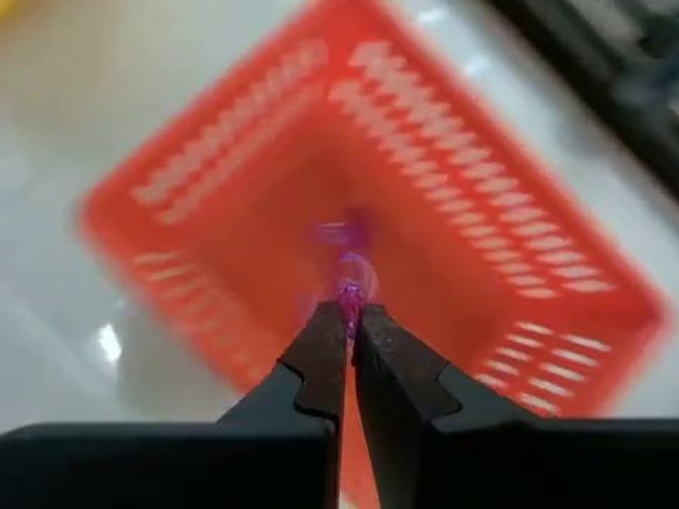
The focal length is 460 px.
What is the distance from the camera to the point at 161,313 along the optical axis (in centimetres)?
12.3

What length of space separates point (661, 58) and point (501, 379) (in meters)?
0.154

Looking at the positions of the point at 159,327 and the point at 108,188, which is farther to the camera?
the point at 159,327

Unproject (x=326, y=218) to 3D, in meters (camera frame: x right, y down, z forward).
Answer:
(-0.006, -0.015, 0.187)

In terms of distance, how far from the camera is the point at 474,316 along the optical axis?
0.197m

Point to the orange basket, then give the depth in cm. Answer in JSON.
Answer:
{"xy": [485, 225], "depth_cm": 18.1}

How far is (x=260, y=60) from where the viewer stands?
13.3cm

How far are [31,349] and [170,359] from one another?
5.0 cm

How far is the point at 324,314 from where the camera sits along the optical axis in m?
0.099

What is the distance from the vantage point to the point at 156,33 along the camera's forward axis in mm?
183

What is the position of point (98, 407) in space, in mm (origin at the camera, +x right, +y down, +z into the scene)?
(-90, 58, 167)

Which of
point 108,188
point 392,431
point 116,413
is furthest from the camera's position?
point 116,413

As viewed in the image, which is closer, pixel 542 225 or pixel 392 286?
pixel 542 225

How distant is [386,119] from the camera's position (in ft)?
0.577

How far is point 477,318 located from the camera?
0.646ft

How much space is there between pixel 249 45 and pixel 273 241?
84mm

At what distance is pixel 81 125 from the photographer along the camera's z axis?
0.570 ft

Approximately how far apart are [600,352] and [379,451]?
0.109m
